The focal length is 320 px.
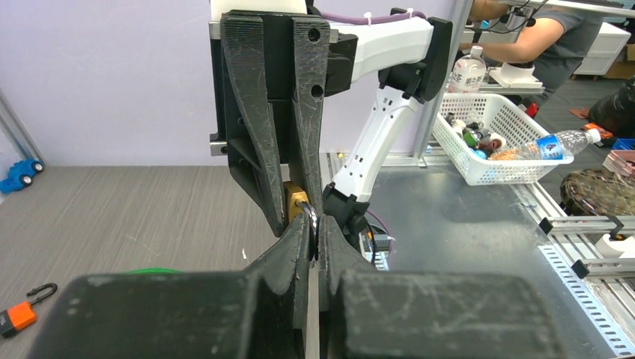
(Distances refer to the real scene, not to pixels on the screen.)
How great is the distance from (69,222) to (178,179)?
0.777 feet

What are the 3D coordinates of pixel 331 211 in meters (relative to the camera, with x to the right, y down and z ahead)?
(0.024, 0.054, 0.567)

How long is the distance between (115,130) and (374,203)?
0.664 m

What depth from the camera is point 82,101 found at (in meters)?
0.750

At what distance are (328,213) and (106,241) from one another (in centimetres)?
45.8

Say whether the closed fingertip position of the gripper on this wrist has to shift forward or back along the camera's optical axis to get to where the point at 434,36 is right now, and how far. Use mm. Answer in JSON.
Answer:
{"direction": "forward", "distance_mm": 305}

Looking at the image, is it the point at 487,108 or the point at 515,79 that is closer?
the point at 487,108

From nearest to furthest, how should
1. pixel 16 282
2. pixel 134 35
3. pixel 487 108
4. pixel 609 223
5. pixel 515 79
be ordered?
pixel 16 282 < pixel 134 35 < pixel 609 223 < pixel 487 108 < pixel 515 79

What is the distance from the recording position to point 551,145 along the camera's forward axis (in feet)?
2.459

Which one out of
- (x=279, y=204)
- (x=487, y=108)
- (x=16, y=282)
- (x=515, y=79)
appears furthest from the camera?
(x=515, y=79)

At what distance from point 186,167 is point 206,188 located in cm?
10.4

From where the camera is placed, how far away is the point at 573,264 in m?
0.640

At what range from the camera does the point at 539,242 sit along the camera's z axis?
69.5 centimetres

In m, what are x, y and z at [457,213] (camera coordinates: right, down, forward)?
(0.324, 0.077, 0.750)

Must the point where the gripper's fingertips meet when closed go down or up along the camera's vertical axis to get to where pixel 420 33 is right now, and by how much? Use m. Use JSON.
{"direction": "up", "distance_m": 0.218}

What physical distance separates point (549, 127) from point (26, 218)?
3.325m

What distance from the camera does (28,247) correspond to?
630 mm

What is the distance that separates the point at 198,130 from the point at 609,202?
126.4 cm

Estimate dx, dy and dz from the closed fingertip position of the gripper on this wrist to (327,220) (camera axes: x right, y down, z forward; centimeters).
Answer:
(0.7, -0.3, -2.2)

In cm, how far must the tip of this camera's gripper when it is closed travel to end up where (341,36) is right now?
24.9

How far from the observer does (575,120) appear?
283.4 cm

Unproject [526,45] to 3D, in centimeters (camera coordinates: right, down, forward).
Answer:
(67.4, -43.7, 103.6)

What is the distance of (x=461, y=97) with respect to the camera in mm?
1007

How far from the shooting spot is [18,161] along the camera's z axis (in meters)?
0.795

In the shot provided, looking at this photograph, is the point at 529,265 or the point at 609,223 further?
the point at 609,223

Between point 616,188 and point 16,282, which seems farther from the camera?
point 616,188

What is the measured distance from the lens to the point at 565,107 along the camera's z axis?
3.013 m
